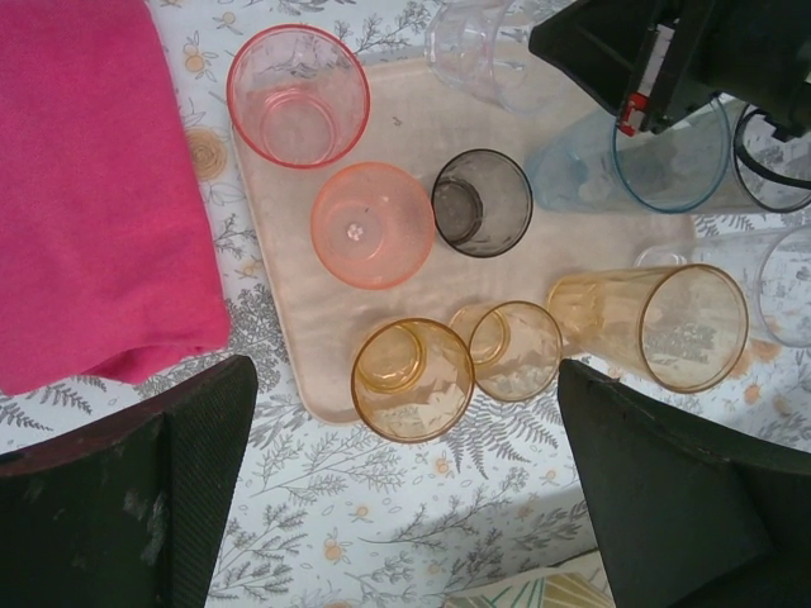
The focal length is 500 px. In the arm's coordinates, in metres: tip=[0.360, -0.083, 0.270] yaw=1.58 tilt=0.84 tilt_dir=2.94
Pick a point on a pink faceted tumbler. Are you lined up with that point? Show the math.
Pink faceted tumbler: at (299, 100)
Spot straight below the gripper: (337, 312)
Offset right in the picture ≈ -0.029 m
Offset up in the picture ≈ 0.161 m
Picture right, in the arm's axes = (cos(yaw), sin(yaw)) = (cos(1.58), sin(1.58)) = (-0.009, 1.000)
Picture up, in the arm's axes = (-sin(yaw), cos(yaw)) = (-1.000, -0.009)
Move = offset right × picture right + offset up × picture up = -0.029 × (-0.009, 1.000) + 0.161 × (-1.000, -0.009) = (-0.161, -0.030) m
Goal = tip + move = (0.360, -0.083) + (-0.161, -0.030) = (0.199, -0.113) m
Distance to move = √((-0.161)² + (-0.030)²) = 0.164 m
Lined up (within 0.02 m)? 0.164 ≥ 0.02, so no
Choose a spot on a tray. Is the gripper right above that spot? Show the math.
Tray: at (423, 123)
Spot straight below the gripper: (337, 312)
Offset right in the picture ≈ 0.070 m
Offset up in the picture ≈ 0.152 m
Picture right, in the arm's axes = (cos(yaw), sin(yaw)) = (cos(1.58), sin(1.58)) = (-0.009, 1.000)
Picture up, in the arm's axes = (-sin(yaw), cos(yaw)) = (-1.000, -0.009)
Move = offset right × picture right + offset up × picture up = 0.070 × (-0.009, 1.000) + 0.152 × (-1.000, -0.009) = (-0.153, 0.069) m
Goal = tip + move = (0.360, -0.083) + (-0.153, 0.069) = (0.207, -0.014) m
Distance to move = √((-0.153)² + 0.069²) = 0.168 m
Lined up (within 0.02 m)? 0.168 ≥ 0.02, so no
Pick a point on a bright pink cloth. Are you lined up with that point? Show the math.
Bright pink cloth: at (110, 290)
Spot straight below the gripper: (337, 312)
Offset right in the picture ≈ -0.151 m
Offset up in the picture ≈ 0.019 m
Picture right, in the arm's axes = (cos(yaw), sin(yaw)) = (cos(1.58), sin(1.58)) = (-0.009, 1.000)
Picture up, in the arm's axes = (-sin(yaw), cos(yaw)) = (-1.000, -0.009)
Move = offset right × picture right + offset up × picture up = -0.151 × (-0.009, 1.000) + 0.019 × (-1.000, -0.009) = (-0.018, -0.151) m
Goal = tip + move = (0.360, -0.083) + (-0.018, -0.151) = (0.342, -0.234) m
Distance to move = √((-0.018)² + (-0.151)²) = 0.152 m
Lined up (within 0.02 m)? 0.152 ≥ 0.02, so no
